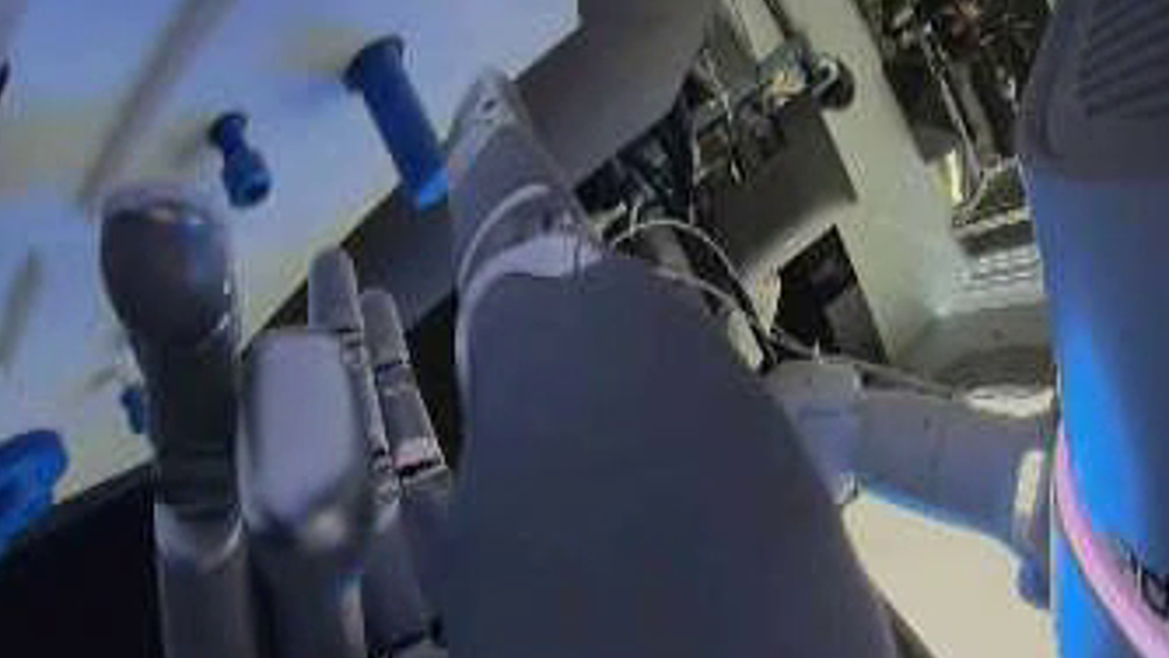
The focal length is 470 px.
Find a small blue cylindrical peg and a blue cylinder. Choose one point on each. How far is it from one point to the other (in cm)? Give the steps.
Small blue cylindrical peg: at (243, 169), depth ~ 11.0 cm
Blue cylinder: at (376, 75), depth ~ 13.0 cm
Difference across the image ~ 4.2 cm
Depth difference = 13.0 - 11.0 = 2.0 cm
Distance = sqrt(difference across the image**2 + depth difference**2) = sqrt(4.2**2 + 2.0**2) = 4.7 cm
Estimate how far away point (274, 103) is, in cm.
12.1
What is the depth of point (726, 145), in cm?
135.7
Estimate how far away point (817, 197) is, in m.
1.29
